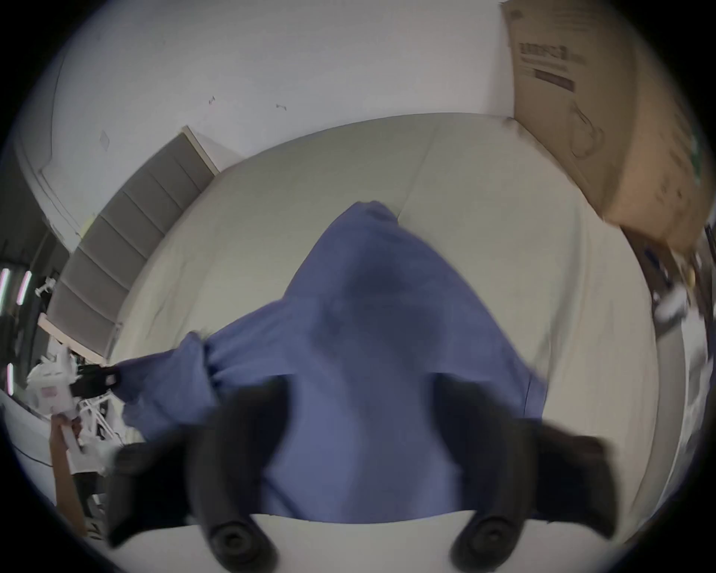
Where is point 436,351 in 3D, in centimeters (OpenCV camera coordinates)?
(7.4, 6.1, 18.7)

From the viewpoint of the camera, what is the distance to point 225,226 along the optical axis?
46.2 cm

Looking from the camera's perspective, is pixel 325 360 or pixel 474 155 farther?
pixel 474 155

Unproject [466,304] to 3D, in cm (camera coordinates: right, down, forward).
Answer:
(11.2, 1.9, 20.0)

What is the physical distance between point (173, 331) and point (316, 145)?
0.684 meters

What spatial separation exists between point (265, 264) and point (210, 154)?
3.791 ft

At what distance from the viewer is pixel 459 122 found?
48.5 cm

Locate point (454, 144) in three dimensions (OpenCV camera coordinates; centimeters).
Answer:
(23.0, -34.1, 40.0)

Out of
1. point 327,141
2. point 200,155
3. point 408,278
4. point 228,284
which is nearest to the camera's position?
point 408,278

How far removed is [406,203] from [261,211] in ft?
1.060

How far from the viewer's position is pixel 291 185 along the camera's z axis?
0.465m

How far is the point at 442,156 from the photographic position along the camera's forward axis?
0.376 m

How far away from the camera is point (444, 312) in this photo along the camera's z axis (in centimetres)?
20.3

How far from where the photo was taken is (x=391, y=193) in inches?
13.29

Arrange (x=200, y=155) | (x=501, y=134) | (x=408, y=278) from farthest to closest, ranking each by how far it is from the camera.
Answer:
(x=200, y=155)
(x=501, y=134)
(x=408, y=278)

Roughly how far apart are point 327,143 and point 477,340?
69.8 cm

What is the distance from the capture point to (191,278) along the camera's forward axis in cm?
38.7

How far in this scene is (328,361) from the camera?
8.02 inches

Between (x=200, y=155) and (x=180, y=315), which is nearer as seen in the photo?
(x=180, y=315)

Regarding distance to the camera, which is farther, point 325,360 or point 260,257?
point 260,257

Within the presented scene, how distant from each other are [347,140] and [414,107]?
332 millimetres

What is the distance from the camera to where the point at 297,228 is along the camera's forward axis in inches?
13.89

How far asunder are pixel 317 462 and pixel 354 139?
72.8 centimetres
